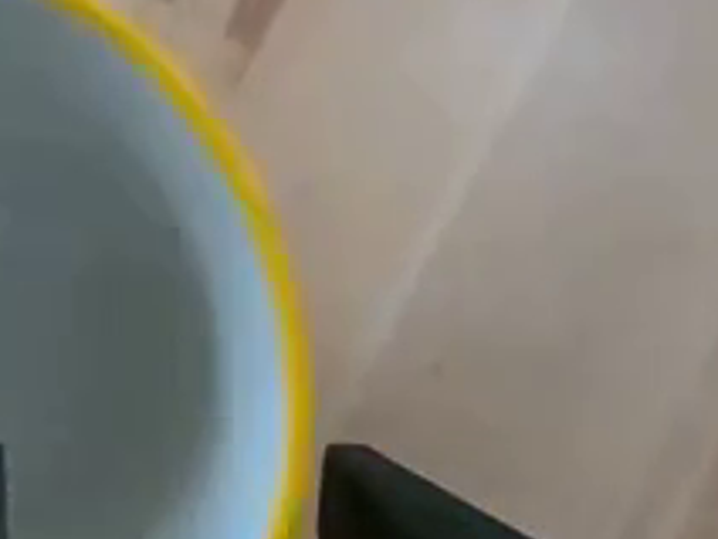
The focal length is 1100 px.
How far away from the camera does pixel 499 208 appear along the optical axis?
0.202m

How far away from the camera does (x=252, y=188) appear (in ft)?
0.294

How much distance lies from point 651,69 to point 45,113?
124mm

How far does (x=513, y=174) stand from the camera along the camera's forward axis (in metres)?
0.202

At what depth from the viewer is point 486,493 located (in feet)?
0.661

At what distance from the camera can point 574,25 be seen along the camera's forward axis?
0.204 m

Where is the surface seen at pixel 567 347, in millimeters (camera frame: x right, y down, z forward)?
(34, 14, 203)

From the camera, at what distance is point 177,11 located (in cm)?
19.3

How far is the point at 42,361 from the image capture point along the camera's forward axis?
161 millimetres

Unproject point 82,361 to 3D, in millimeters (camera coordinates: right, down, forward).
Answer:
(-41, 14, 161)

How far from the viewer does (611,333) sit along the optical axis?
0.205 m

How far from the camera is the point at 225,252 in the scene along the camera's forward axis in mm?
95

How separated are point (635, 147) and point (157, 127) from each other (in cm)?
12.7

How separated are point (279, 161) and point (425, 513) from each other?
0.113 meters

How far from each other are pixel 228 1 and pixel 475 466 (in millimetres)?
92

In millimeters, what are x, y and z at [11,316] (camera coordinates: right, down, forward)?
(-51, 7, 157)
